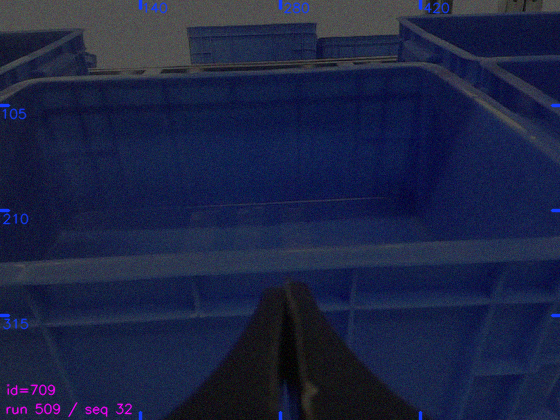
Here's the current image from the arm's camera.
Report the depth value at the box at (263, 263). 0.169 metres
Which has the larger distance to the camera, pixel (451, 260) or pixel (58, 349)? pixel (58, 349)
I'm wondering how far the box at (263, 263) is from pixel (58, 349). 0.103 metres
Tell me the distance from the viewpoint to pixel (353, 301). 0.180 metres
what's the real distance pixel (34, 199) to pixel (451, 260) 0.393 metres
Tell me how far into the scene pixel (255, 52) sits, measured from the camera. 1.141 metres
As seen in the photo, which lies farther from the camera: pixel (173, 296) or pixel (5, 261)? pixel (5, 261)
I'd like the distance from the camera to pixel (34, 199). 0.414 metres
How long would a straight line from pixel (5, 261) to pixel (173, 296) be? 0.264 metres
